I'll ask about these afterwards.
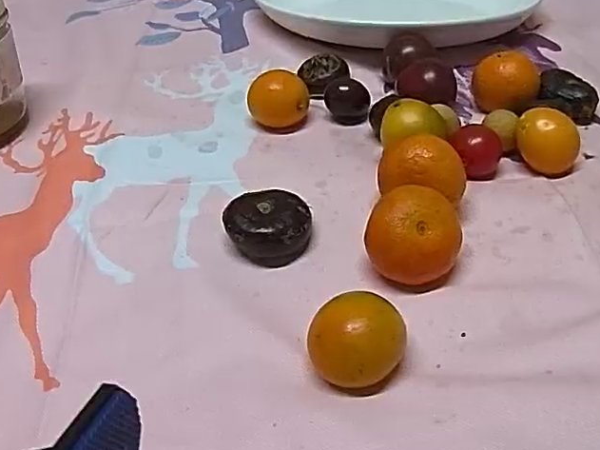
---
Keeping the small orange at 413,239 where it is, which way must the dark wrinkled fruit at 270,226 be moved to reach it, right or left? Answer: Right.
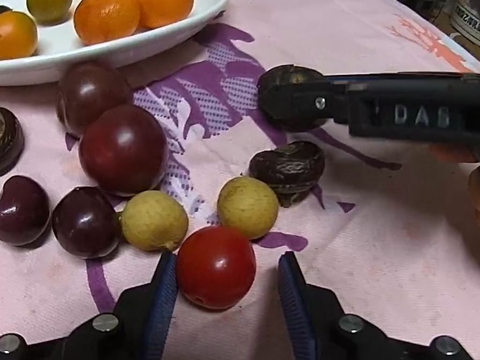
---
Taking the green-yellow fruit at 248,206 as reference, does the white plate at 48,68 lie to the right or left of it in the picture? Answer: Left.
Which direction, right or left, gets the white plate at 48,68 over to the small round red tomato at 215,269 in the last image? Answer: Right.
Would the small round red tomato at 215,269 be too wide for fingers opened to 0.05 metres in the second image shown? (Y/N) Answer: N.
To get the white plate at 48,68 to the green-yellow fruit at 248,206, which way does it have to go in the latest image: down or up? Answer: Down.
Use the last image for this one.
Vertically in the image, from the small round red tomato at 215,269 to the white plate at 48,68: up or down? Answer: Up.
